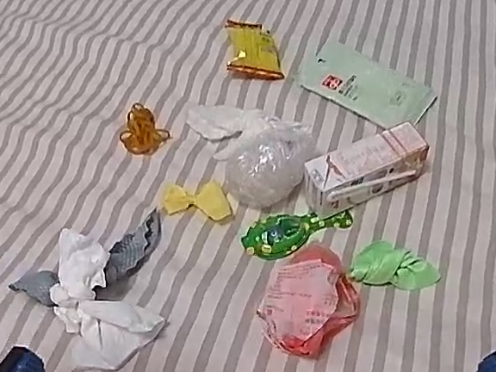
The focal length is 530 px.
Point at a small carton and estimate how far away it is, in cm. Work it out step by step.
Position in the image: (356, 172)
Edges: (304, 194), (427, 144)
Apparent size = sqrt((427 - 304)^2 + (194 - 144)^2) = 133 px
Real size: about 12.7 cm
Depth = focal length * real size / apparent size = 530 * 12.7 / 133 = 50.6 cm
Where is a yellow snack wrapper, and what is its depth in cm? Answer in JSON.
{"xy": [251, 44], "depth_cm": 58.9}
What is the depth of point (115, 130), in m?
0.560
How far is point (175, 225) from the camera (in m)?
0.494
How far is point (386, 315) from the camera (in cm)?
43.3
